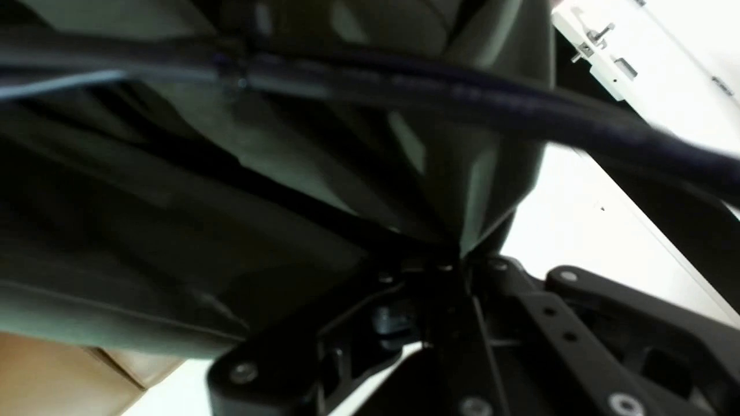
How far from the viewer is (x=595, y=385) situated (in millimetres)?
73

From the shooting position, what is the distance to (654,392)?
0.265 feet

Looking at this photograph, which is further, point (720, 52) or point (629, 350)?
point (720, 52)

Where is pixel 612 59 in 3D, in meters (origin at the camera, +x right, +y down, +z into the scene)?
(0.862, -0.537, 1.525)

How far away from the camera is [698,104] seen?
5.801ft

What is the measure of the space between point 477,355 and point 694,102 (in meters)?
2.181

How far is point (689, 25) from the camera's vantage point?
190.3cm

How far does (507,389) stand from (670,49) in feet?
7.568

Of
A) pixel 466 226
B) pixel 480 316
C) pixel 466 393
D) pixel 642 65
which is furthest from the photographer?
pixel 642 65

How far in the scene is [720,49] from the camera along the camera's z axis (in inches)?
74.40

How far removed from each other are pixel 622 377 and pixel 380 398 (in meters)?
0.044

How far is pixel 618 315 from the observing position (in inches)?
4.26

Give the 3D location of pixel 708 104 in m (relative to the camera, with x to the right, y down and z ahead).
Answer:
(1.443, -0.448, 1.822)

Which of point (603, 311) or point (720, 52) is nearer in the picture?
point (603, 311)

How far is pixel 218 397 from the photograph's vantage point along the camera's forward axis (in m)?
0.079

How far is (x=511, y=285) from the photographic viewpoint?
0.118 metres

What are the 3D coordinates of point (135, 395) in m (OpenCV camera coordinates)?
(-0.631, 0.497, 1.130)

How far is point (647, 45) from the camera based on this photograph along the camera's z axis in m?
1.754

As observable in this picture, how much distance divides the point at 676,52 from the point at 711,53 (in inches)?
6.61

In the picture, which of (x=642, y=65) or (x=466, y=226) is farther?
(x=642, y=65)

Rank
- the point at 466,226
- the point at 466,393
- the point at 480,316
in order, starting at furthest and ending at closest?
1. the point at 466,226
2. the point at 480,316
3. the point at 466,393

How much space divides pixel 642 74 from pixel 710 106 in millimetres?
481

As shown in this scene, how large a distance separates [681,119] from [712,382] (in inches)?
76.75
